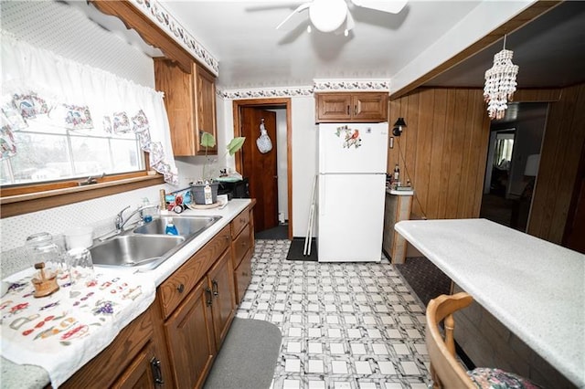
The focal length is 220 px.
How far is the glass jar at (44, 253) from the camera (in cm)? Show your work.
Endpoints: (57, 235), (58, 277)
Physical size: about 16.6 cm
Size in the image = sqrt((58 - 57)^2 + (277 - 235)^2) = 42 px
Distance from the camera = focal length * physical size / size in the image = 220 * 16.6 / 42 = 87.0 cm
